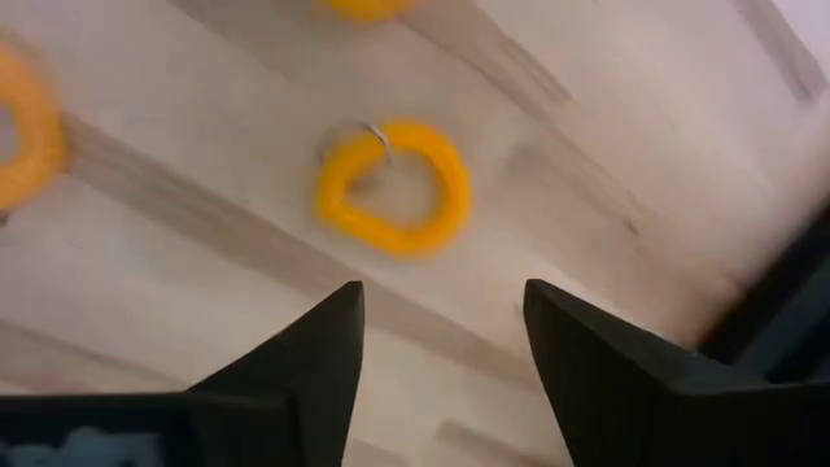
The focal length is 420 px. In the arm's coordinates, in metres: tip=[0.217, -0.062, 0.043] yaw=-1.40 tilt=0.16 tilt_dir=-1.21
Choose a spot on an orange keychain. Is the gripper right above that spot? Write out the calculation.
Orange keychain: pixel (35, 164)
Spot straight below the gripper: (417, 232)
Offset right in the image ≈ -0.121 m
Offset up in the image ≈ 0.031 m
Image right, in the arm's axes = (cos(yaw), sin(yaw)) = (cos(-1.40), sin(-1.40)) = (0.170, -0.985)
Image up, in the arm's axes = (-sin(yaw), cos(yaw)) = (0.985, 0.170)
Move = offset right * image right + offset up * image up = -0.121 * (0.170, -0.985) + 0.031 * (0.985, 0.170) = (0.010, 0.124) m
Target = tip + move = (0.217, -0.062) + (0.010, 0.124) = (0.227, 0.062) m
Distance to move = sqrt(0.010^2 + 0.124^2) = 0.124 m
Lined up (within 0.02 m)? 0.124 >= 0.02, so no
